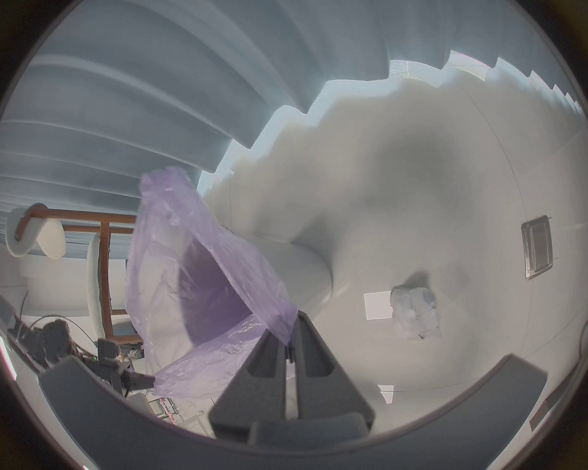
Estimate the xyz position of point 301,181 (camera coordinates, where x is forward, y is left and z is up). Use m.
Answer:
(0.393, -0.021, 0.139)

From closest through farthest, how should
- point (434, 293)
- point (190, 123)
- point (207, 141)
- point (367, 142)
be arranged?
point (434, 293) < point (367, 142) < point (190, 123) < point (207, 141)

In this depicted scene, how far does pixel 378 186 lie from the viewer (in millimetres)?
296

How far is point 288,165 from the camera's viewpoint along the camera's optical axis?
1.368 feet

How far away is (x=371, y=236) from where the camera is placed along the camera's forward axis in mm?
302

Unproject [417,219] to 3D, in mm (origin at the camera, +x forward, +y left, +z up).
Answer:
(255, -238, 30)

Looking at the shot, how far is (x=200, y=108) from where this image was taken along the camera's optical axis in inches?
11.18

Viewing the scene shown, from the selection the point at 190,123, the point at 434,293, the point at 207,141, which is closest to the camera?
the point at 434,293

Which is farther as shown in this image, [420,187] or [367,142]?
[367,142]

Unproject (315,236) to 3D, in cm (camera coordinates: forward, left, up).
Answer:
(36.7, -5.1, -0.1)

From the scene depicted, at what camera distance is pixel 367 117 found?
11.99 inches

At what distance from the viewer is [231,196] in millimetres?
535

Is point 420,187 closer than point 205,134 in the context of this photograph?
Yes

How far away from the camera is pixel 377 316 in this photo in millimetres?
280

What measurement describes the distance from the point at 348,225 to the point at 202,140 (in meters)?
0.530

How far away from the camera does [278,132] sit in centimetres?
44.3

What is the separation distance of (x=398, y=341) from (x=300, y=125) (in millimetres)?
591

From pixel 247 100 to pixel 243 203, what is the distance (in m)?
0.310

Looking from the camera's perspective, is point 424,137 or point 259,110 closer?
point 424,137

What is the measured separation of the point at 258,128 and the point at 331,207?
1.142ft

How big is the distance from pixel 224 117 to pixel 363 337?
636 millimetres

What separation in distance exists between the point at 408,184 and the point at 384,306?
9.80 inches

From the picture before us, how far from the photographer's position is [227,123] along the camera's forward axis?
14.26 inches
